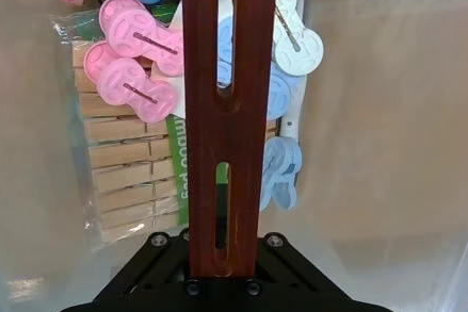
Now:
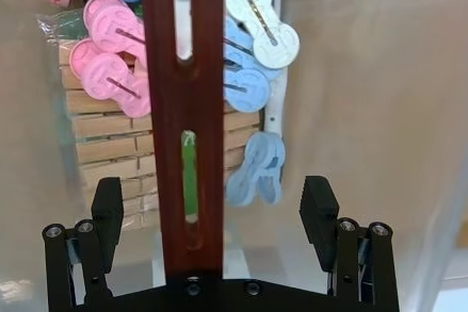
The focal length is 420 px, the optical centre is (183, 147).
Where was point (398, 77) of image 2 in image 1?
[420, 82]
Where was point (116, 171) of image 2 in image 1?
[129, 176]
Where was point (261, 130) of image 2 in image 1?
[277, 135]
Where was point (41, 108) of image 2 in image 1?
[51, 109]
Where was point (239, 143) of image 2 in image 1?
hidden
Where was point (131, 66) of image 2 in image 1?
[147, 69]
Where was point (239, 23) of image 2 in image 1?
hidden
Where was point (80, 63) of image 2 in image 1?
[95, 66]
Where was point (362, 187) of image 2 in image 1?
[378, 193]
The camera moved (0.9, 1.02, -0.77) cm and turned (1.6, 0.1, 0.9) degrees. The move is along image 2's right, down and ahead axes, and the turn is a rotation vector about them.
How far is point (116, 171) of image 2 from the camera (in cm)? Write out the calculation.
In image 1: (129, 176)
Lens distortion: small
With the camera's turn undone = (129, 176) rotated by (-1.6, -0.1, -0.9) degrees = (129, 189)
Shift in y = 189 - 171 = 18 px
Pixels from centre = 189 - 147 = 42 px
Depth = (focal length × move down - pixels from centre × move ahead) / shift = (420 × 1.02 - 42 × (-0.77)) / 18 = (428.4 - (-32.34)) / 18 = 460.74 / 18 = 25.6 cm
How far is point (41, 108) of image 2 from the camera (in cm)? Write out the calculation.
In image 1: (51, 109)
Lens distortion: small
With the camera's turn undone = (51, 109) rotated by (-1.6, -0.1, -0.9) degrees = (50, 123)
Shift in y = 123 - 108 = 15 px
Pixels from centre = 123 - 147 = -24 px
Depth = (focal length × move down - pixels from centre × move ahead) / shift = (420 × 1.02 - (-24) × (-0.77)) / 15 = (428.4 - 18.48) / 15 = 409.92 / 15 = 27.3 cm
